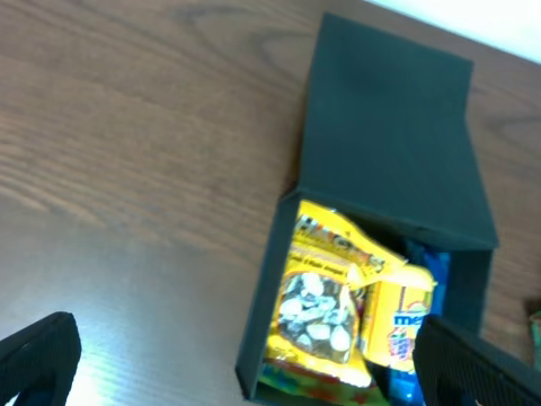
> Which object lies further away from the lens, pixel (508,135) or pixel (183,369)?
Pixel (508,135)
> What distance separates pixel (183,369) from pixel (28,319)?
15.8 cm
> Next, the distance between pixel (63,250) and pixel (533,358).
53.3 cm
